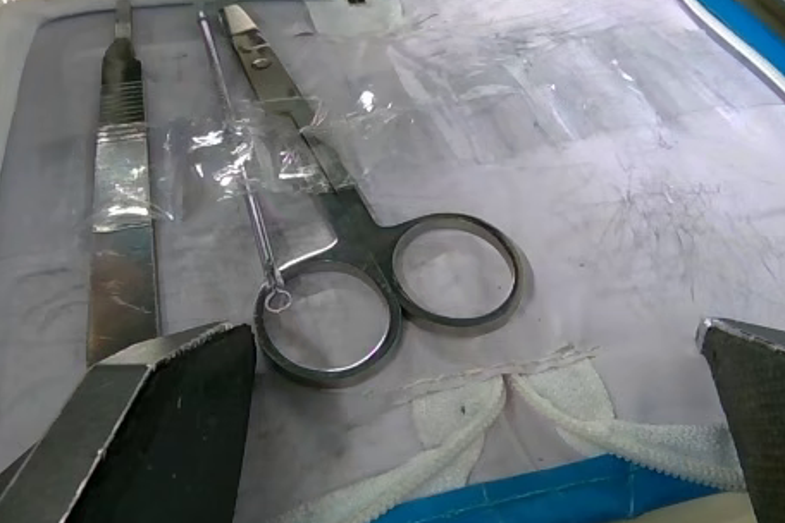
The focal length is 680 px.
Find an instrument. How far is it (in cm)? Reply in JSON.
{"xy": [121, 270], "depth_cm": 11.6}
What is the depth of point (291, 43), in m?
0.173
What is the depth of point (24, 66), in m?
0.161
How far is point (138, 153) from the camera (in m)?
0.138
